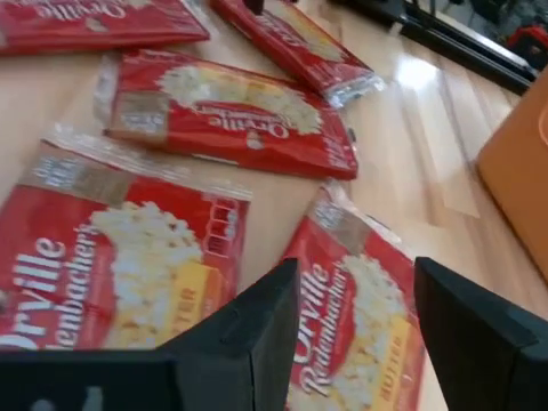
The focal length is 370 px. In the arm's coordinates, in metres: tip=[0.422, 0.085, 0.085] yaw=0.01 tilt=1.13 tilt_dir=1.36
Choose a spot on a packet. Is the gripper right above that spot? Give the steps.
Packet: at (102, 268)
Going straight down, the gripper lands at: (269, 360)
Error right in the picture: about -0.078 m
Error up in the picture: about 0.025 m
Picture right, in the arm's axes = (cos(yaw), sin(yaw)) = (cos(0.01), sin(0.01)) = (1.000, 0.010)
Picture up, in the arm's axes = (-sin(yaw), cos(yaw)) = (-0.010, 1.000)
Move = error right * picture right + error up * picture up = -0.078 * (1.000, 0.010) + 0.025 * (-0.010, 1.000) = (-0.078, 0.024) m
Goal = tip + move = (0.422, 0.085) + (-0.078, 0.024) = (0.344, 0.109) m
Distance to move = sqrt((-0.078)^2 + 0.024^2) = 0.082 m
Lined up (within 0.02 m)? 0.082 >= 0.02, so no
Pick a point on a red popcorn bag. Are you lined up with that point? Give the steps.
Red popcorn bag: at (203, 109)
Going straight down, the gripper lands at: (269, 360)
Error right in the picture: about -0.063 m
Error up in the picture: about 0.143 m
Picture right, in the arm's axes = (cos(yaw), sin(yaw)) = (cos(0.01), sin(0.01)) = (1.000, 0.010)
Picture up, in the arm's axes = (-sin(yaw), cos(yaw)) = (-0.010, 1.000)
Move = error right * picture right + error up * picture up = -0.063 * (1.000, 0.010) + 0.143 * (-0.010, 1.000) = (-0.064, 0.142) m
Goal = tip + move = (0.422, 0.085) + (-0.064, 0.142) = (0.358, 0.227) m
Distance to move = sqrt((-0.064)^2 + 0.142^2) = 0.156 m
Lined up (within 0.02 m)? 0.156 >= 0.02, so no
